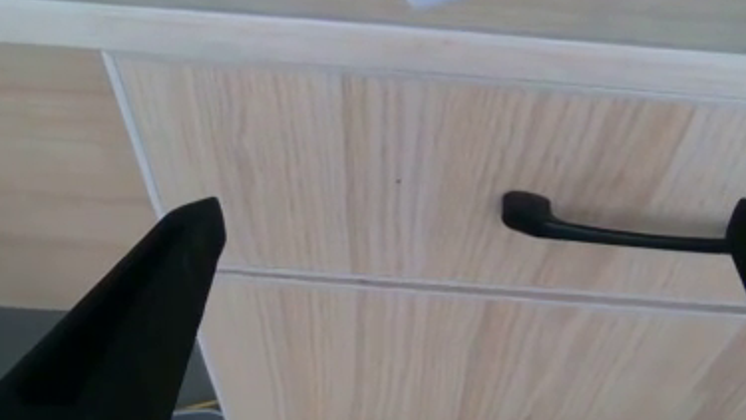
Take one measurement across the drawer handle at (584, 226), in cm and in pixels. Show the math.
Actual size ≈ 9.2 cm
Endpoints: (501, 207), (693, 252)
Apparent size = √((693 − 501)² + (252 − 207)²) = 197 px
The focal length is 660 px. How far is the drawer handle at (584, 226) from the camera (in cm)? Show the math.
Distance from the camera = focal length × actual size ÷ apparent size = 660 × 9.2 ÷ 197 = 30.8 cm
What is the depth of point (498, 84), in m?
0.260
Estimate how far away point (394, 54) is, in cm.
24.9
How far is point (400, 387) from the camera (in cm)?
42.7
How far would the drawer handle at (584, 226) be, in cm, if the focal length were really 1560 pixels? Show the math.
Distance from the camera = focal length × actual size ÷ apparent size = 1560 × 9.2 ÷ 197 = 72.9 cm
